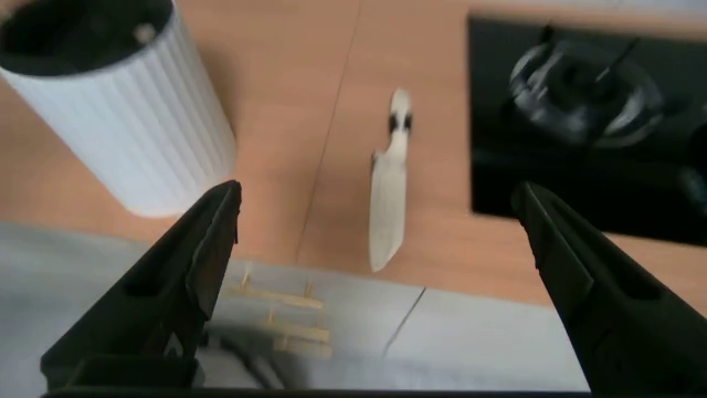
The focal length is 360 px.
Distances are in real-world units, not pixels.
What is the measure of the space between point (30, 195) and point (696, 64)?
1.022 metres

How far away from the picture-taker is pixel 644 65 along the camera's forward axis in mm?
593

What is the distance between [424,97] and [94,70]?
1.367ft

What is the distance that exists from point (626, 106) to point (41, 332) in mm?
1666

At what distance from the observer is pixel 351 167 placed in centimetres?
48.2

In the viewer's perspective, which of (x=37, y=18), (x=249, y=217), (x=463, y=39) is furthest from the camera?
(x=463, y=39)

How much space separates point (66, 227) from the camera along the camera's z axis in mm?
431

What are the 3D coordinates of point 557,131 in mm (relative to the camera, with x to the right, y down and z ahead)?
(300, -98, 518)

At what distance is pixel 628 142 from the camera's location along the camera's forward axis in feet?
1.682

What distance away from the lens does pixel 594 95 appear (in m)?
0.552

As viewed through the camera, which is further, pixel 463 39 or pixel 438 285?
pixel 463 39

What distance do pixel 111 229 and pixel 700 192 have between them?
0.758 m

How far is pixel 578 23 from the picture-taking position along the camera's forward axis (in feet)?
2.121

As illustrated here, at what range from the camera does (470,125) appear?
52.0 centimetres

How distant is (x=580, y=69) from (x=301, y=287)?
1.864 ft

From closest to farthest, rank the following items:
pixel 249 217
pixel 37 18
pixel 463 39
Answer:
pixel 37 18 → pixel 249 217 → pixel 463 39

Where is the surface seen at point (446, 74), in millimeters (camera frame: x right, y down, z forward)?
(154, -199, 574)

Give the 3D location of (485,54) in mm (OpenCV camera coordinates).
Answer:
(225, -241, 598)

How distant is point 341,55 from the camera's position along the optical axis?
592mm

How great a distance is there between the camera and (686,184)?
1.572 feet

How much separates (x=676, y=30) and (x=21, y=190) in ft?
3.519

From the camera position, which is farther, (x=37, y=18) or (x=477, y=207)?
(x=477, y=207)
